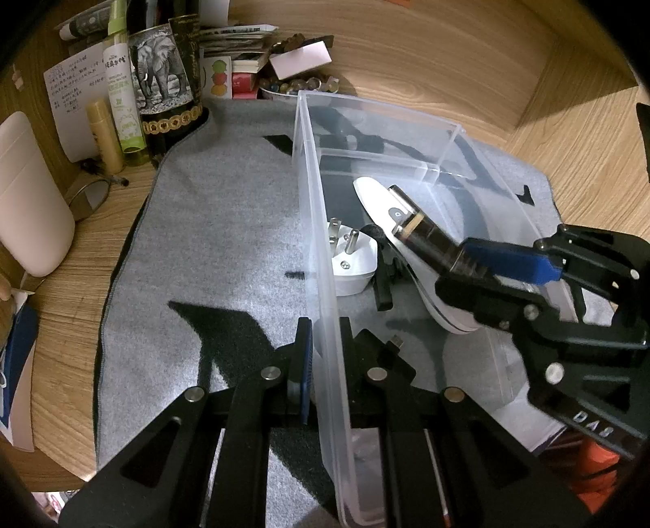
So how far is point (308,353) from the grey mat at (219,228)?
129 mm
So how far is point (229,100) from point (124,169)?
153 mm
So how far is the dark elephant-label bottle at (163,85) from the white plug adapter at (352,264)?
217 mm
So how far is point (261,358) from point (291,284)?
51 mm
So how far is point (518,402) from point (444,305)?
118 mm
